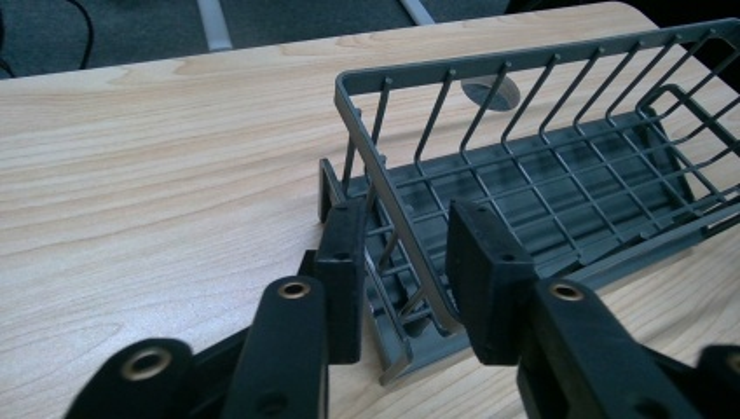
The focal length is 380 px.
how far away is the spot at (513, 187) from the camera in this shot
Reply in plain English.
The z-distance from the camera to the spot at (513, 187) is 8.7 in.
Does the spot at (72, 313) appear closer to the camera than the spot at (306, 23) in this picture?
Yes
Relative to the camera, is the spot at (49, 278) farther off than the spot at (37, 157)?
No
